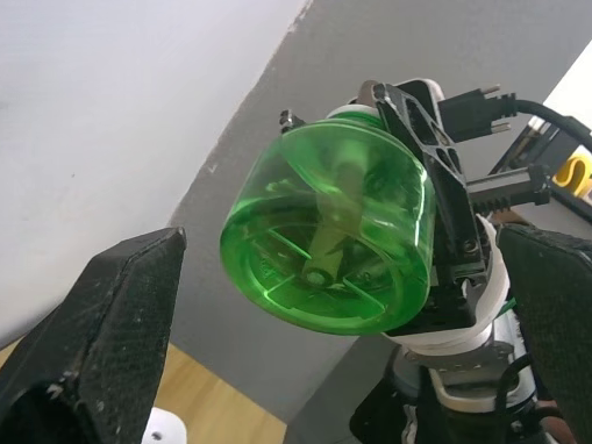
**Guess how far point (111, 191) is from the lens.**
537 millimetres

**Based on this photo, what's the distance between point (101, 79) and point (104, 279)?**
372 millimetres

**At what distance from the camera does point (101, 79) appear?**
394 millimetres

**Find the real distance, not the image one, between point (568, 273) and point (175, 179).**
686 millimetres

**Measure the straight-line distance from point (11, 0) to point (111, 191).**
290 millimetres

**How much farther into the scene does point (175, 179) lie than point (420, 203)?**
602 millimetres

